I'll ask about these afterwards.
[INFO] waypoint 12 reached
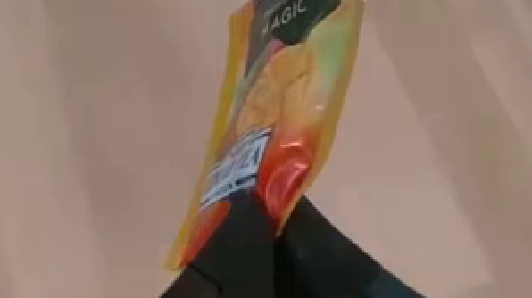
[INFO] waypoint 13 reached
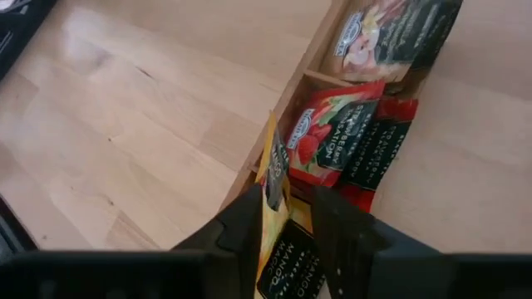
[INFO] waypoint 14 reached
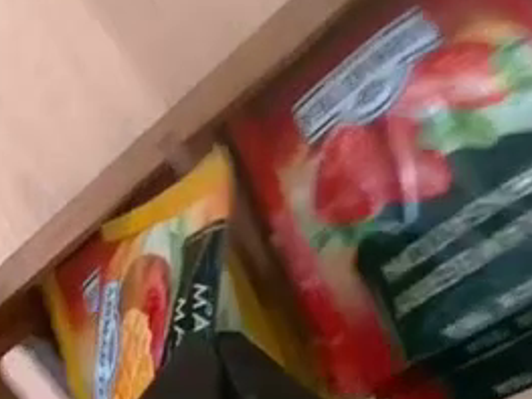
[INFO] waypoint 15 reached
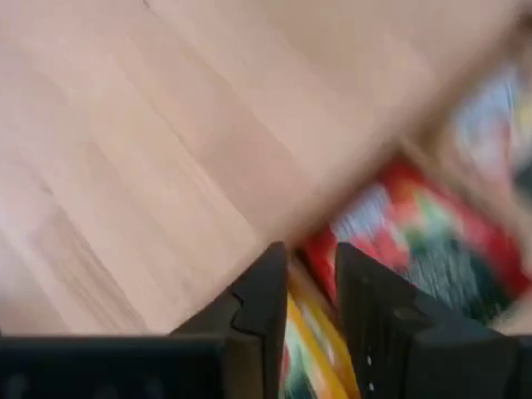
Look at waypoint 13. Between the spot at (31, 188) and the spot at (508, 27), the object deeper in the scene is the spot at (31, 188).
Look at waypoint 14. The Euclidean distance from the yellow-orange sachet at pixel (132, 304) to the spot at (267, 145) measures 4.8 cm.
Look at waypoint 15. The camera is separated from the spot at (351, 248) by 9.8 cm.
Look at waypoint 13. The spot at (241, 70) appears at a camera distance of 27.2 cm.
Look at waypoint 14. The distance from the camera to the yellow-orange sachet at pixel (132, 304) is 14.6 cm.
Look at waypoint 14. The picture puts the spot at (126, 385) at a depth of 14.0 cm.
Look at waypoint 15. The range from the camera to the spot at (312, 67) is 21.6 cm.
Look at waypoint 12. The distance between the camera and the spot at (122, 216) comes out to 30.5 cm.
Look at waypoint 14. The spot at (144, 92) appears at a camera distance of 19.7 cm.
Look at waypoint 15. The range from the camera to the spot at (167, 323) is 23.1 cm.
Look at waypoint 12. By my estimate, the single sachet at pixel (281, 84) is 11.7 cm from the camera.
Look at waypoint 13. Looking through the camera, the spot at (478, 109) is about 18.8 cm away.
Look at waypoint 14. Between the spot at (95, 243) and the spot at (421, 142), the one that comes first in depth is the spot at (421, 142).
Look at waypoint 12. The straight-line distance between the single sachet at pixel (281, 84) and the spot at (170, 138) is 21.4 cm.
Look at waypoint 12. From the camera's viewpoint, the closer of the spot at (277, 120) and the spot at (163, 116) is the spot at (277, 120).
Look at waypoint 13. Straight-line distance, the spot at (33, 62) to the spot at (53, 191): 23.9 cm.
